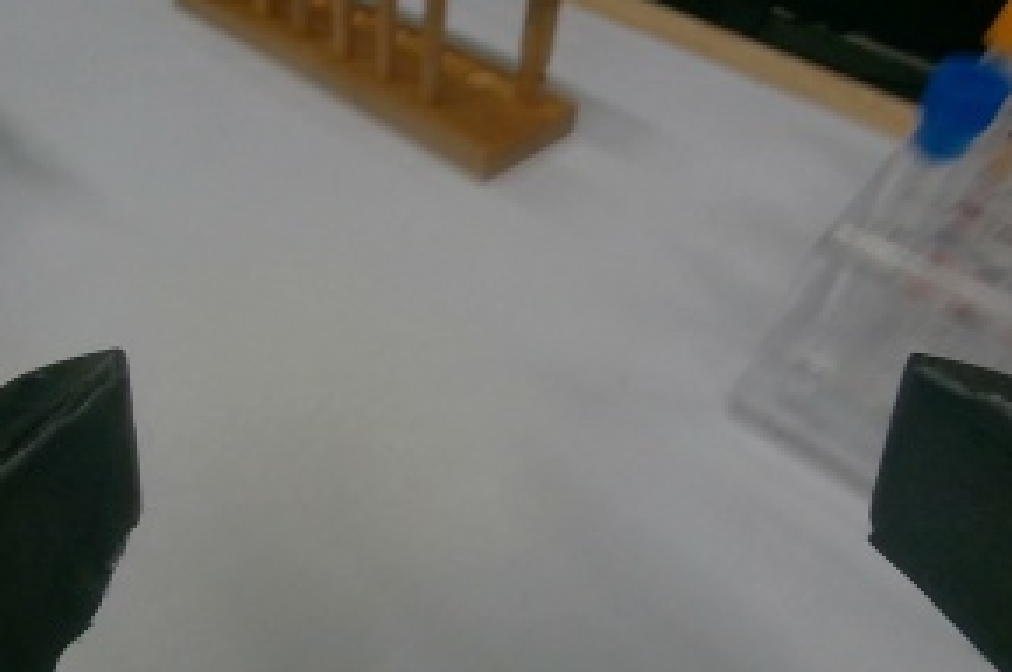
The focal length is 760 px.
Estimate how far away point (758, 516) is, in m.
0.222
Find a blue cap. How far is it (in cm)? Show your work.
Location: (971, 85)
Opposite edges: (929, 89), (985, 126)
Size in the image = sqrt((985 - 929)^2 + (126 - 89)^2) = 67 px
True size: about 1.4 cm
Distance from the camera = focal length * true size / size in the image = 760 * 1.4 / 67 = 15.9 cm
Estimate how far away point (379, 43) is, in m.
0.349
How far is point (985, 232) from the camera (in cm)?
21.0
